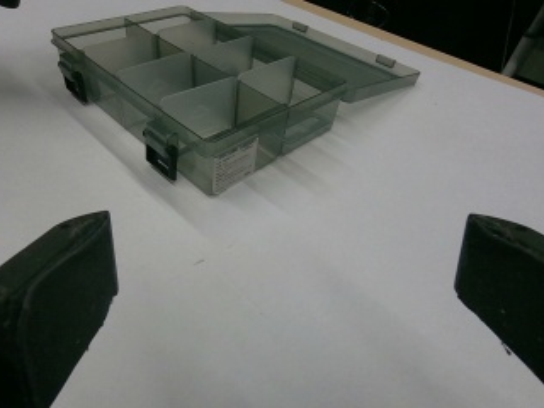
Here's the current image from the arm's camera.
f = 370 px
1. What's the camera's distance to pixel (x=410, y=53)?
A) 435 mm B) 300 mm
A
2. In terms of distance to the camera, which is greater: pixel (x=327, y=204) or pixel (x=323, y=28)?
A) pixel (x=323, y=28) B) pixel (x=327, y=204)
A
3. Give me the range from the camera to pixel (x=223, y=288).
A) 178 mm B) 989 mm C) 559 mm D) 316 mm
A
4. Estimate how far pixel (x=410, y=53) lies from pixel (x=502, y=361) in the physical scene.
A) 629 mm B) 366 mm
B
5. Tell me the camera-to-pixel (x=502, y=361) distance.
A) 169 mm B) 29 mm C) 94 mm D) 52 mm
A
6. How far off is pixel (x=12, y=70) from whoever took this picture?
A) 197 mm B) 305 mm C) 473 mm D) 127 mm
B
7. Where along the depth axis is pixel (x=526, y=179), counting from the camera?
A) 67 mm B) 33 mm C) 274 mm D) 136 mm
C
